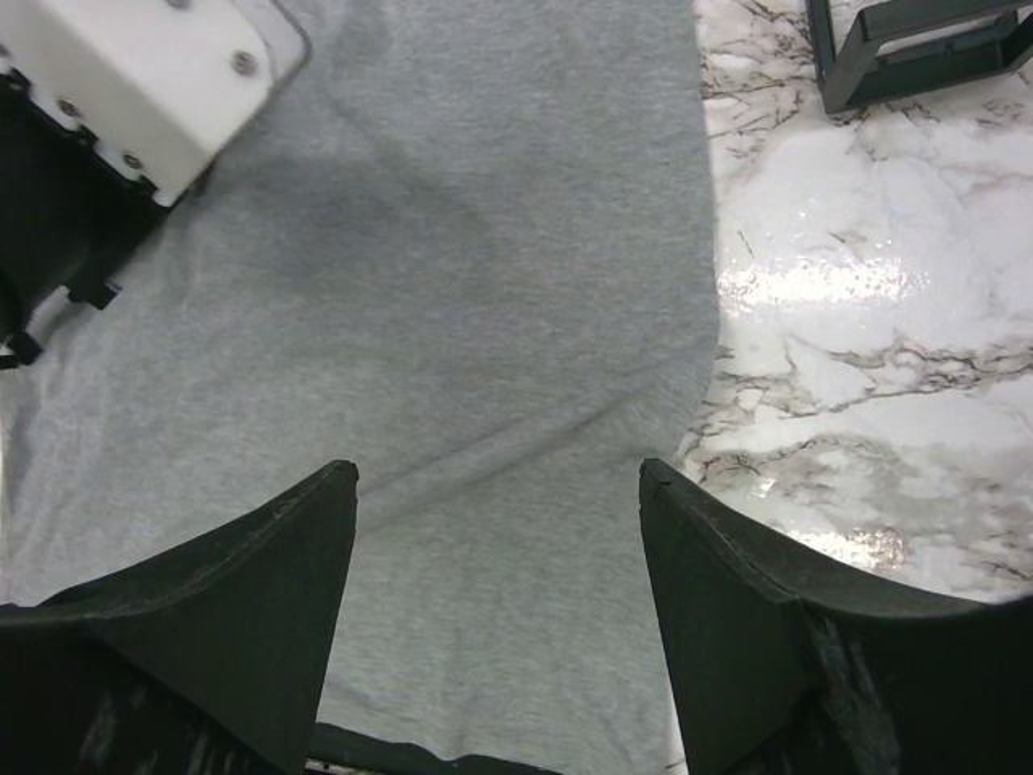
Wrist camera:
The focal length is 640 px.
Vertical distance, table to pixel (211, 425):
0.0 centimetres
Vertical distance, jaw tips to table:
15.6 centimetres
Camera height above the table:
29.7 centimetres
